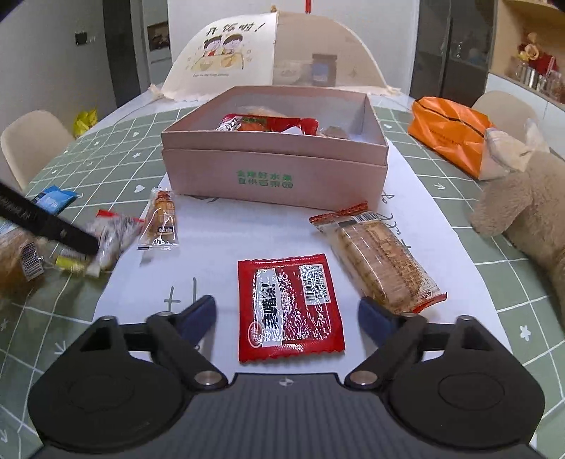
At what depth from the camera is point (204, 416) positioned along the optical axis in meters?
0.04

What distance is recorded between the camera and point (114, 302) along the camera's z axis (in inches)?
6.23

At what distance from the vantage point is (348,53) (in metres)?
0.59

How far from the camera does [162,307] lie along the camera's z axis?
6.22 inches

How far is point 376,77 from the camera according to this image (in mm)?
626

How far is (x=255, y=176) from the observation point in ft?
0.72

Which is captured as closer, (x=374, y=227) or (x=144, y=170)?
(x=374, y=227)

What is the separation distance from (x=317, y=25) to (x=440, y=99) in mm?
471

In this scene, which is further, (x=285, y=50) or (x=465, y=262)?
(x=285, y=50)

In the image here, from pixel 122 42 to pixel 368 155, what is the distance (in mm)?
3812

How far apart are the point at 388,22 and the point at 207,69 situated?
1.67 meters

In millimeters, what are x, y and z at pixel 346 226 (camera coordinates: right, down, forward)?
(43, -9, 184)

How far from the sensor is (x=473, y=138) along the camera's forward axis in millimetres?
278

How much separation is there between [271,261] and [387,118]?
1.328 ft

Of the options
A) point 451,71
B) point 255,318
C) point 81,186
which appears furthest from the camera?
point 451,71

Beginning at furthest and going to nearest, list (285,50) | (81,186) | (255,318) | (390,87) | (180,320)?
1. (390,87)
2. (285,50)
3. (81,186)
4. (255,318)
5. (180,320)

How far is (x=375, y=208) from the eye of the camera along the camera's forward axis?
0.719 ft

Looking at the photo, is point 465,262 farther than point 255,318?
Yes

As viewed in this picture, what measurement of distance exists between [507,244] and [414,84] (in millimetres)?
1970

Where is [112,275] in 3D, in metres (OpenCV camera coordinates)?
(-0.138, 0.029, 0.176)

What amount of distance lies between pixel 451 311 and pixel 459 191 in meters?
0.18

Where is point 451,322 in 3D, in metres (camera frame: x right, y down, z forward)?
(0.114, 0.057, 0.148)

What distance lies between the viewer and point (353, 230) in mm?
180
